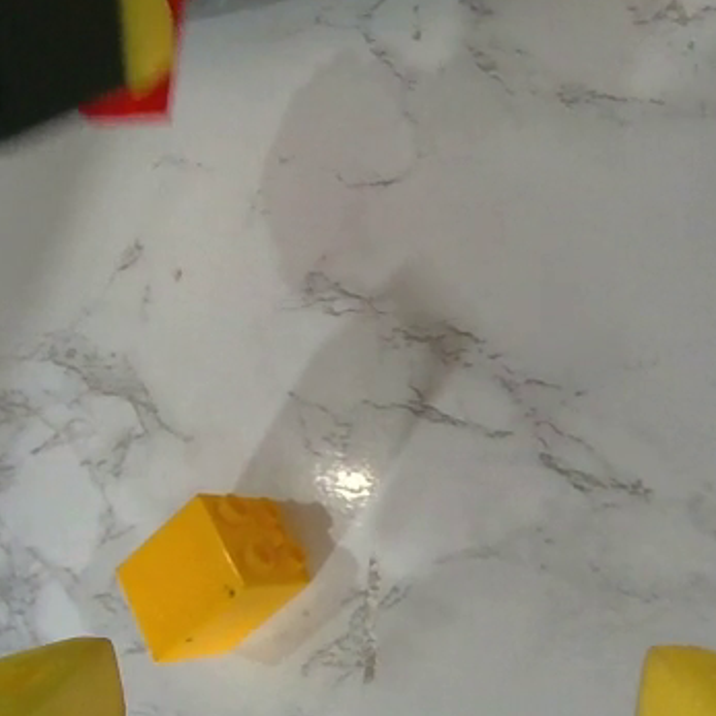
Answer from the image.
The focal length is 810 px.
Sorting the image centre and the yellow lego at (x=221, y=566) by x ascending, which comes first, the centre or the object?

the object

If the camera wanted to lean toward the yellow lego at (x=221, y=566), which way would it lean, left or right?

left

